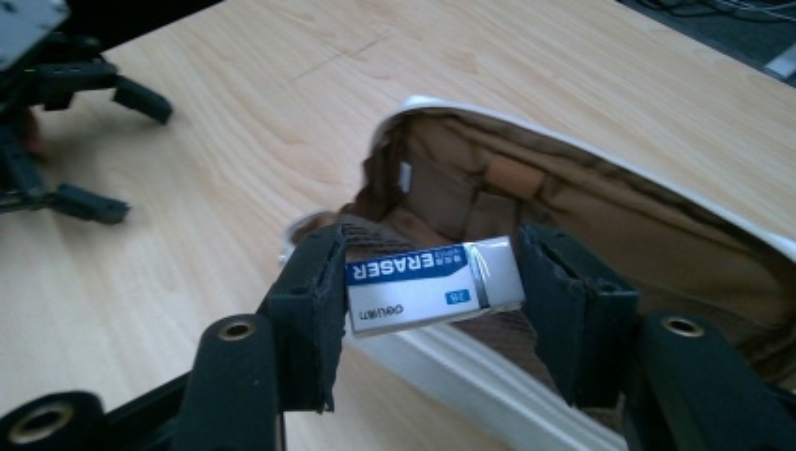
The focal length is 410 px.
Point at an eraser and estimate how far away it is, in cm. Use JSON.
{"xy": [432, 282], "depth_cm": 8.8}
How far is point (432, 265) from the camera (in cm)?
8.9
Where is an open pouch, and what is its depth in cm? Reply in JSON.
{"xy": [603, 215], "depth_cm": 18.5}
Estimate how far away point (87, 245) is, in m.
0.273
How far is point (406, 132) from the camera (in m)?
0.218
